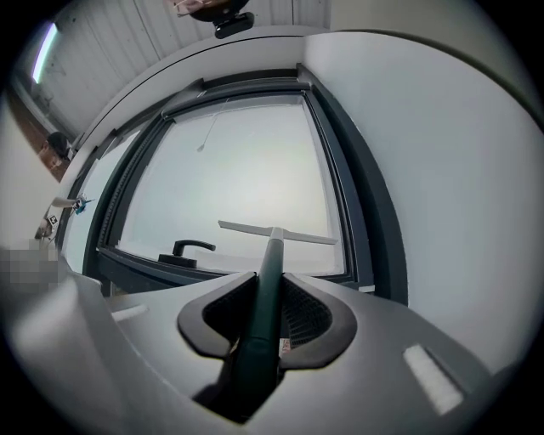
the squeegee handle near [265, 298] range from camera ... 8cm
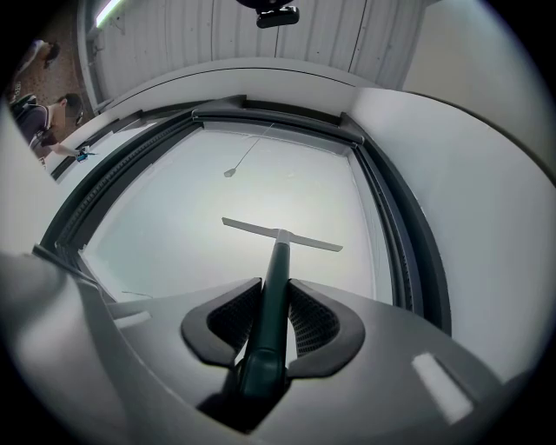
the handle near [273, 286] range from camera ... 10cm
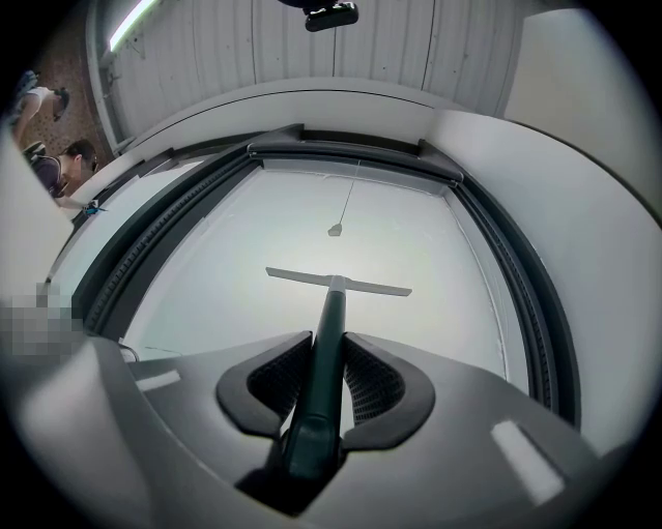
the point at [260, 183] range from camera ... 49cm
